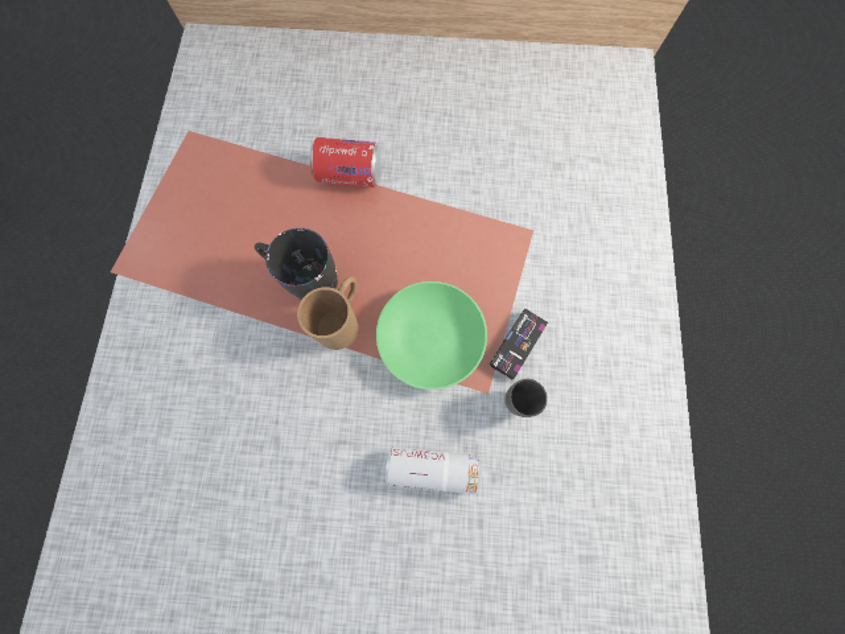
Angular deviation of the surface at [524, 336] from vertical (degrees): 90 deg
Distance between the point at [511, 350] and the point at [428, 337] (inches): 5.3 inches
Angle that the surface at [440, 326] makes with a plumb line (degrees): 90 deg
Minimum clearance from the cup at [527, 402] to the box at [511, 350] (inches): 0.5 inches
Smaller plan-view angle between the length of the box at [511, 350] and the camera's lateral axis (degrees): 56 deg
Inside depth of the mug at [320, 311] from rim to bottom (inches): 3.8 inches
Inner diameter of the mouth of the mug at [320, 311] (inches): 2.7 inches
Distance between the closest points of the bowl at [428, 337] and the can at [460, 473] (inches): 3.4 inches
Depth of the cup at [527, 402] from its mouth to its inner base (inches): 3.0 inches
